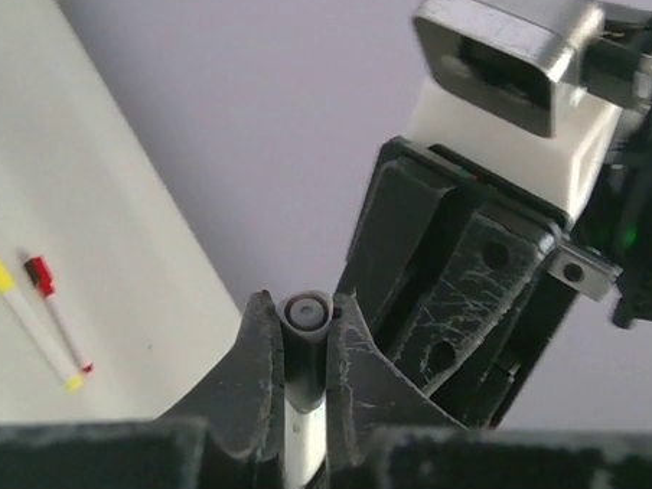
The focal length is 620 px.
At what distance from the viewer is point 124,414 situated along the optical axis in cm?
51.9

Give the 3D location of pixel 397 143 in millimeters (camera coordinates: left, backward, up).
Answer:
(-22, -191, 31)

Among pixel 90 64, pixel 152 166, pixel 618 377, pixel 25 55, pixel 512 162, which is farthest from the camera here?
pixel 152 166

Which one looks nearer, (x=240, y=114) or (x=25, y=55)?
(x=25, y=55)

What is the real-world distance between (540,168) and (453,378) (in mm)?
69

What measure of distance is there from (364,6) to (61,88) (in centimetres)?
34.5

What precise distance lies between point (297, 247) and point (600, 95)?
2.007 ft

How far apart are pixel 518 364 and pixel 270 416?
140 millimetres

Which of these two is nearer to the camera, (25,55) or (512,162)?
(512,162)

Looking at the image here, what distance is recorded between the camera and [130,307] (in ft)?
1.936

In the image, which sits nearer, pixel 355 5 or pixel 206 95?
pixel 355 5

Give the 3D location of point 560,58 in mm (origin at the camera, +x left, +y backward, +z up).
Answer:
(-55, -145, 44)

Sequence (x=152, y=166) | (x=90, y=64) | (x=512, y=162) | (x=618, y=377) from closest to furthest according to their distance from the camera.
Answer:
(x=512, y=162) < (x=618, y=377) < (x=90, y=64) < (x=152, y=166)

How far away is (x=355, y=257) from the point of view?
190mm

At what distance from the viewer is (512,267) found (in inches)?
6.62

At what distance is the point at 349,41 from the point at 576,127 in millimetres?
567

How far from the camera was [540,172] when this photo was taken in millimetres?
181

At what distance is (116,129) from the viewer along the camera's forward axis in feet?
2.346

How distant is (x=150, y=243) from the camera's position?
664 millimetres

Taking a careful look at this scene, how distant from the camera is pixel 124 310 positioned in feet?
1.902

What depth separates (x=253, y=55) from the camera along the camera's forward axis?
73.6 cm

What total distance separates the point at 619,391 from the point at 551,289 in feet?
1.896

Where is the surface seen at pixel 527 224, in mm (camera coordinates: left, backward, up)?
(-56, -172, 6)
